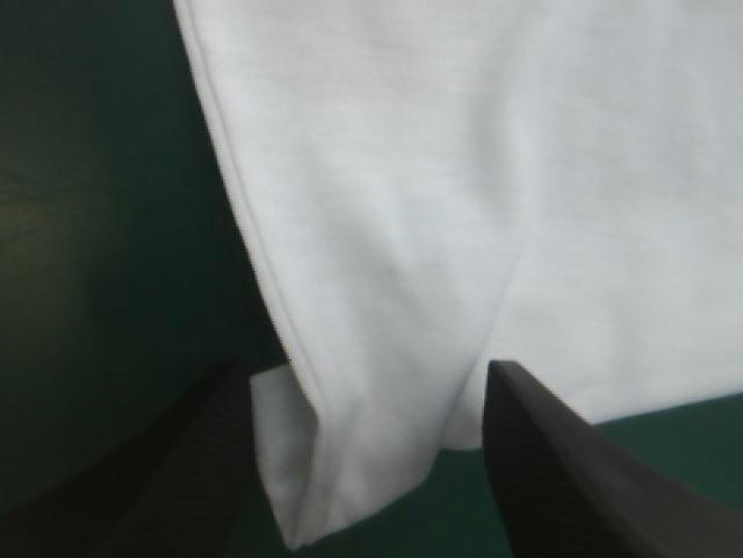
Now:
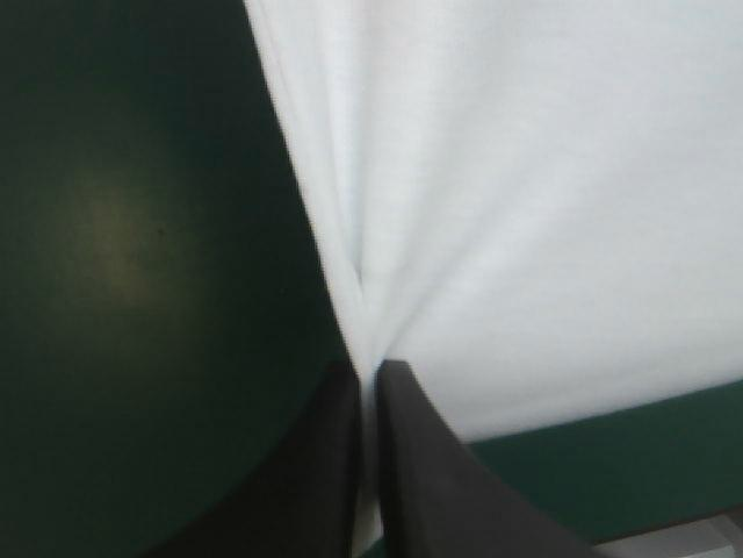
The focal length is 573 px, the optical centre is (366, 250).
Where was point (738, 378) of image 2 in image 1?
out of view
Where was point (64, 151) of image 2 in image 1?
out of view
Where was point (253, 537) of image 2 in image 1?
on the gripper
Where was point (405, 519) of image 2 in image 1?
on the gripper
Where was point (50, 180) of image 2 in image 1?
out of view
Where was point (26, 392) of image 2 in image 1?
out of view
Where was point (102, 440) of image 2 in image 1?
out of view
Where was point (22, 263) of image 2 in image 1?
out of view
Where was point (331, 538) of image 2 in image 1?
on the gripper
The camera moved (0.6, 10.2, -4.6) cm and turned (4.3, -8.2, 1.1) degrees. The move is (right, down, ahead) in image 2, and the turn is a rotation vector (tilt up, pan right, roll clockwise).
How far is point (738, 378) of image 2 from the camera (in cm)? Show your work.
Same point in image 1: out of view, so can't triangulate
Estimated depth ~ 20.3 cm
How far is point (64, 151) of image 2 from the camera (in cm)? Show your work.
Same point in image 1: out of view, so can't triangulate
Estimated depth ~ 18.2 cm
